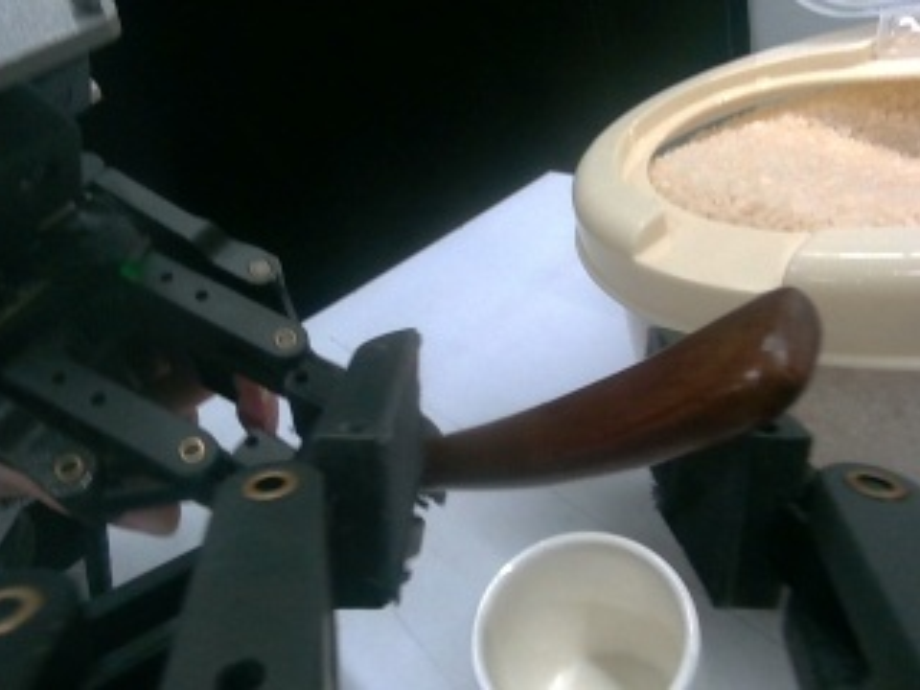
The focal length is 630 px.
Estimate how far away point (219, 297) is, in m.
0.15
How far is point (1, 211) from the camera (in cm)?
13.2
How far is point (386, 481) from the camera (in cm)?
7.3
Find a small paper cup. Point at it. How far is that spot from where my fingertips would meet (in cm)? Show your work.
Where the fingertips would meet: pixel (525, 380), depth ≈ 11.2 cm
Small paper cup: pixel (587, 616), depth ≈ 21.3 cm
Ahead = object depth − fingertip depth = 21.3 − 11.2 = 10.1 cm
Right of the fingertips ≈ 2.9 cm
Down from the fingertips ≈ 8.7 cm
Straight-line distance = √(ahead² + right² + down²) = √(10.1² + 2.9² + 8.7²) = 13.6 cm
